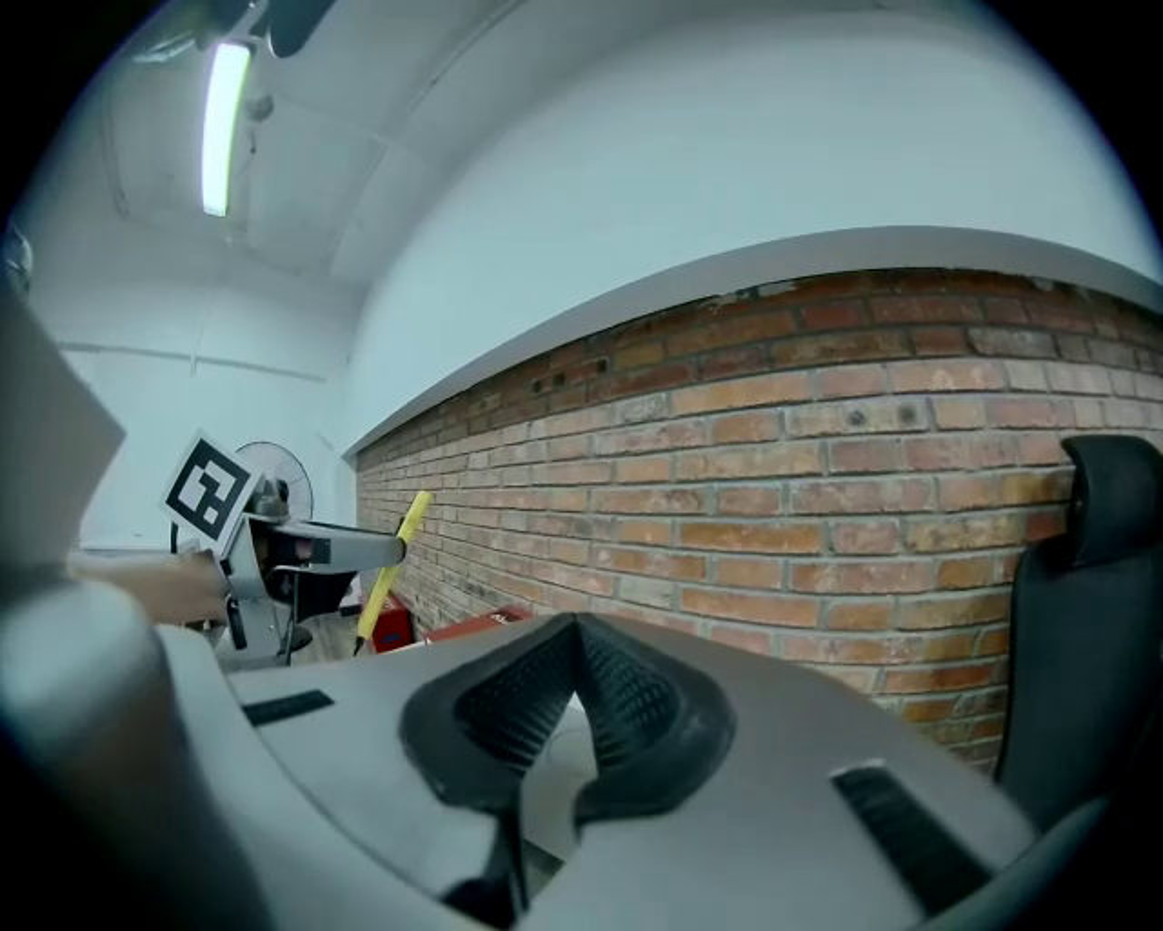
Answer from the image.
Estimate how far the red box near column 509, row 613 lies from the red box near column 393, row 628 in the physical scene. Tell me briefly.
Looks like 89.5 centimetres.

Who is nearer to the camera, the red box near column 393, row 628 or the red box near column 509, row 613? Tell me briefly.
The red box near column 509, row 613 is the nearer one.

